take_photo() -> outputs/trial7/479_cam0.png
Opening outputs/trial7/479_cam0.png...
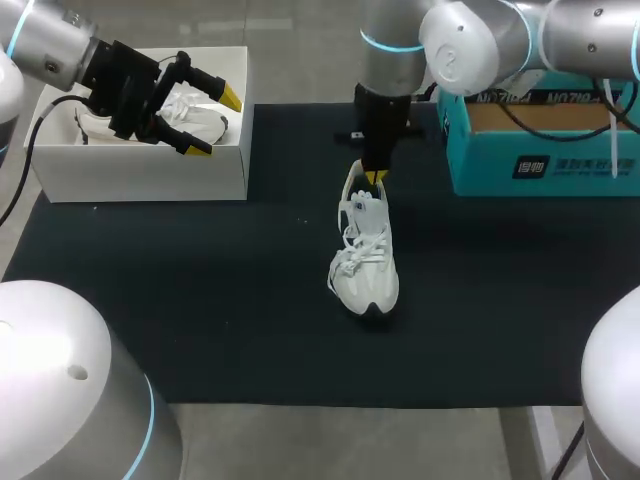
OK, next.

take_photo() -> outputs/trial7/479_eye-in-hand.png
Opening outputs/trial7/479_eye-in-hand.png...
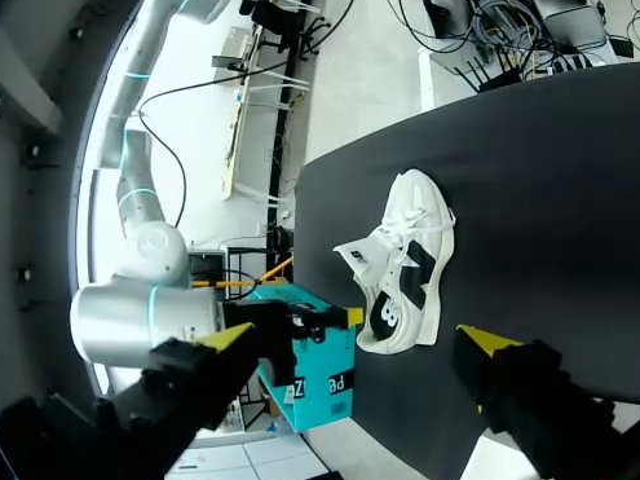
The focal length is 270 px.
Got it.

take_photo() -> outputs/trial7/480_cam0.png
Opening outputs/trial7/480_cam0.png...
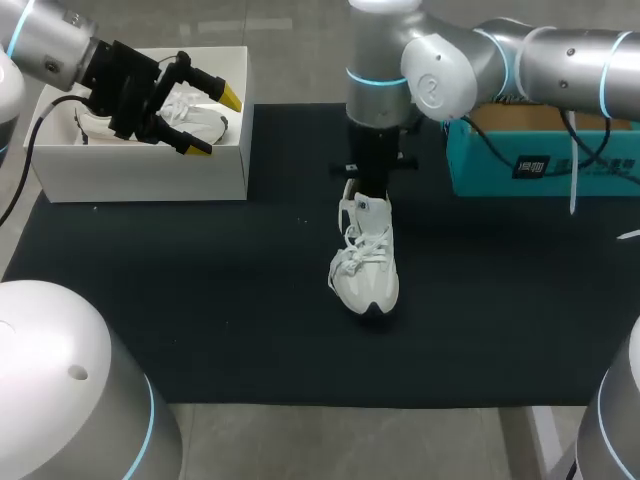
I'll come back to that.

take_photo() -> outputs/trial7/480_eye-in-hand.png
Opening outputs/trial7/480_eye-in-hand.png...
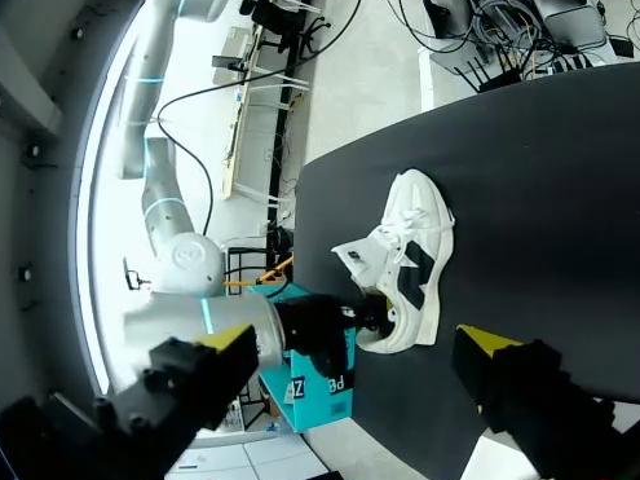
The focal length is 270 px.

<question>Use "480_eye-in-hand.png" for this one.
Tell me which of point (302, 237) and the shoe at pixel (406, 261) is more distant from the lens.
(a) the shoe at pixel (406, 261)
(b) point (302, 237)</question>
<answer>b</answer>
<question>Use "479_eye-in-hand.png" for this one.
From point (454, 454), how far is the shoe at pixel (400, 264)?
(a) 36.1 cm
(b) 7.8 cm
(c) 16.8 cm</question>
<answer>a</answer>
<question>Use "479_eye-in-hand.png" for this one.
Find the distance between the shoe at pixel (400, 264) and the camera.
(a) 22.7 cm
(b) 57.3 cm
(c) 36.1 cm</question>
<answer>c</answer>
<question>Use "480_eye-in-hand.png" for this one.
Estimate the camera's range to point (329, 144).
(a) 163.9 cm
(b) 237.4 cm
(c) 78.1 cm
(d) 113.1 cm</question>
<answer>b</answer>
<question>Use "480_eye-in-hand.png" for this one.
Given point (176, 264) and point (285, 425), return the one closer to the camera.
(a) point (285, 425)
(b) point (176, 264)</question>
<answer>b</answer>
